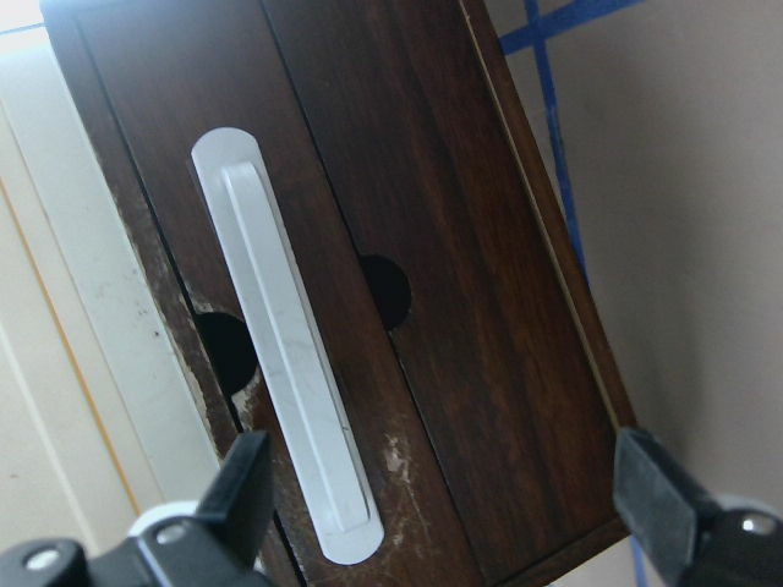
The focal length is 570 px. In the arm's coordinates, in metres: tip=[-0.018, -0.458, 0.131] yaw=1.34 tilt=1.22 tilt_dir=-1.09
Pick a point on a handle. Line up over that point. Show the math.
Handle: pixel (288, 367)
Going straight down, the gripper lands: right of the picture
Offset right in the picture ≈ -0.075 m
Offset up in the picture ≈ -0.049 m
Picture right, in the arm's axes = (cos(yaw), sin(yaw)) = (cos(1.34), sin(1.34)) = (0.229, 0.973)
Picture up, in the arm's axes = (-sin(yaw), cos(yaw)) = (-0.973, 0.229)
Move = offset right × picture right + offset up × picture up = -0.075 × (0.229, 0.973) + (-0.049) × (-0.973, 0.229) = (0.031, -0.084) m
New position = tip + move = (-0.018, -0.458) + (0.031, -0.084) = (0.013, -0.542) m
Length of the move = √(0.031² + (-0.084)²) = 0.090 m
Lined up before moving (within 0.02 m)? 0.090 ≥ 0.02, so no
